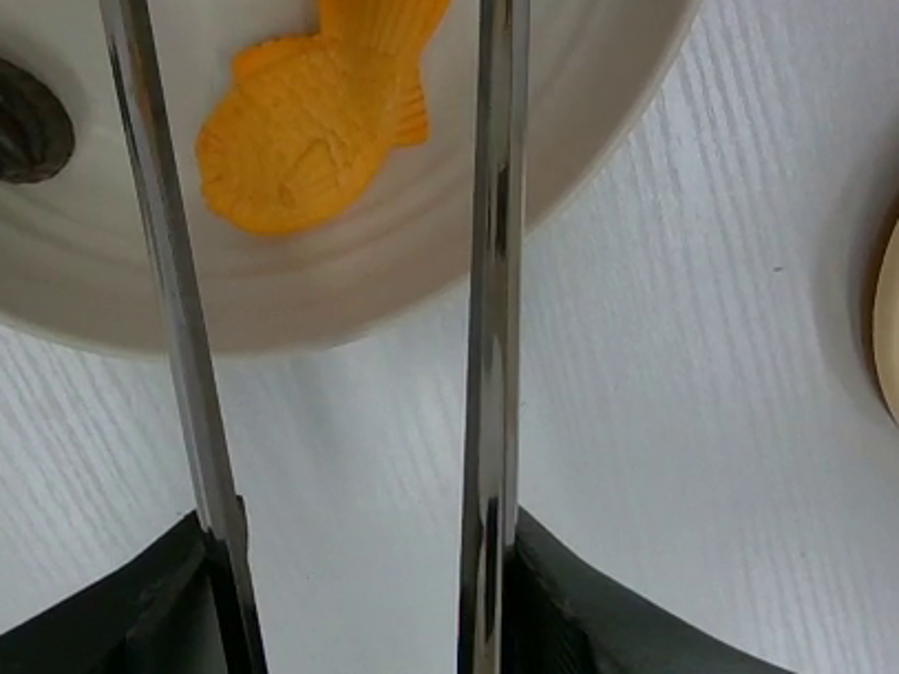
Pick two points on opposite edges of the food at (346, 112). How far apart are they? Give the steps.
True span ≈ 3.1 cm
Edge pixels: (274, 40), (387, 153)
Span in pixels = √((387 − 274)² + (153 − 40)²) = 160 px
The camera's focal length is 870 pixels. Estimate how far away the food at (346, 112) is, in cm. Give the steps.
Depth = focal length × true span / span in pixels = 870 × 3.1 / 160 = 16.9 cm
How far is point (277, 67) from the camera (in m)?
0.169
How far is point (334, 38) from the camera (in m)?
0.167
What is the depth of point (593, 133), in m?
0.168
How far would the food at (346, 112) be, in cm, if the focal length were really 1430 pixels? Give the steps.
Depth = focal length × true span / span in pixels = 1430 × 3.1 / 160 = 27.7 cm
